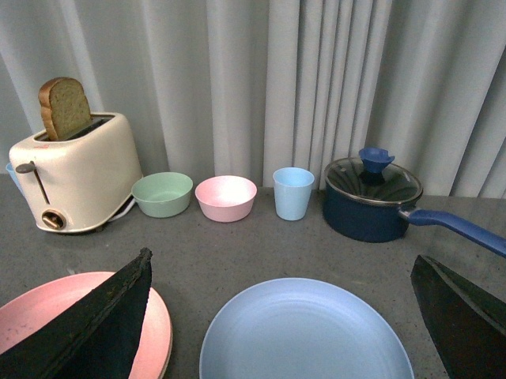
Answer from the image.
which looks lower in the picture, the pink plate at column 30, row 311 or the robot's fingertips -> the pink plate at column 30, row 311
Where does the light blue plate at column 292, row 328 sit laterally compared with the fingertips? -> right by 4.1 cm
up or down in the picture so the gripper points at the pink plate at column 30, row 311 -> down
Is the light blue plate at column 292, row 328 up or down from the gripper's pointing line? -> down
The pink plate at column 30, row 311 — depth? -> 38.6 cm
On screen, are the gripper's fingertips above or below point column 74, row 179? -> below
